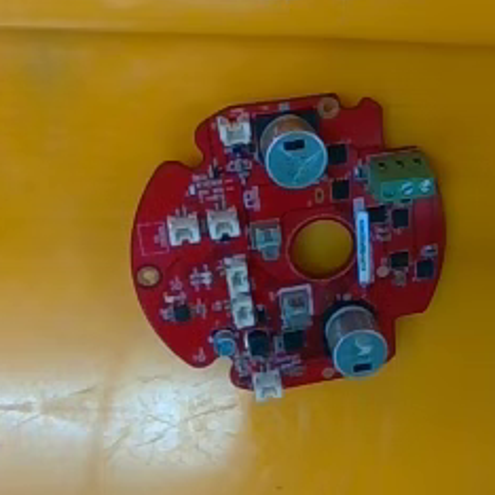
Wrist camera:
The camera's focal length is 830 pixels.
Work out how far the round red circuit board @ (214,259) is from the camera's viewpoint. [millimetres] It's 236 mm away.
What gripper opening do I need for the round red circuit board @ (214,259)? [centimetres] Somewhere near 9.1 cm.
